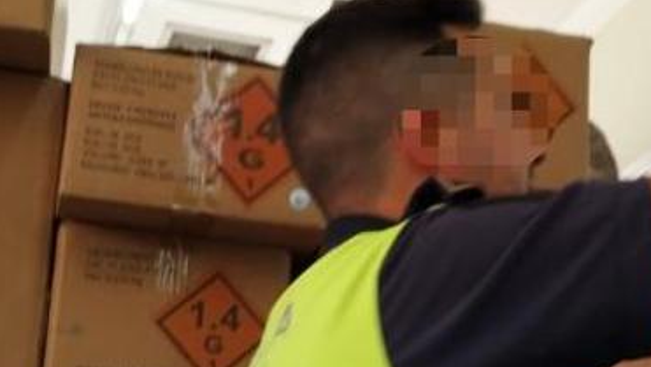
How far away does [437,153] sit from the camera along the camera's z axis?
129 cm

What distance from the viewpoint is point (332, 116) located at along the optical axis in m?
1.37

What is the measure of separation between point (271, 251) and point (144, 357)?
8.2 inches

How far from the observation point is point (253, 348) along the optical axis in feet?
6.54

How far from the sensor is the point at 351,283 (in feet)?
3.94

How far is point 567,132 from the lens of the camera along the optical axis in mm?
2002

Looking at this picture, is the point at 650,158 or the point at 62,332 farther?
the point at 650,158

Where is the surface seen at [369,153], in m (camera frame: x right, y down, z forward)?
(0.04, -0.02, 1.34)

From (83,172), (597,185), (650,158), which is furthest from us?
(650,158)

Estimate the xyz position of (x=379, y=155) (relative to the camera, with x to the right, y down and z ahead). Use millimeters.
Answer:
(45, -23, 1340)

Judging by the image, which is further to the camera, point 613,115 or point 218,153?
point 613,115

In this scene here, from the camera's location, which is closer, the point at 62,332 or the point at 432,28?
the point at 432,28

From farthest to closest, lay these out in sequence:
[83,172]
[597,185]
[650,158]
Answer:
[650,158] → [83,172] → [597,185]

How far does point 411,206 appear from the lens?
1.31 metres

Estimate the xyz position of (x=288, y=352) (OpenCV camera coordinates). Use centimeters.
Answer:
(-3, 13, 125)

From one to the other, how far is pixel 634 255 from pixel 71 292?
3.24ft

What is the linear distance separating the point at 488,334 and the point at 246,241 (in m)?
0.94

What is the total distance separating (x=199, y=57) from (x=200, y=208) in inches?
7.6

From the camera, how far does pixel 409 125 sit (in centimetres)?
130

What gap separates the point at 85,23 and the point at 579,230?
371 centimetres

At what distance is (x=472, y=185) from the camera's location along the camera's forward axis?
50.2 inches

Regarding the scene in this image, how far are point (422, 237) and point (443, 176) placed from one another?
14 centimetres

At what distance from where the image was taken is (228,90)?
200 centimetres
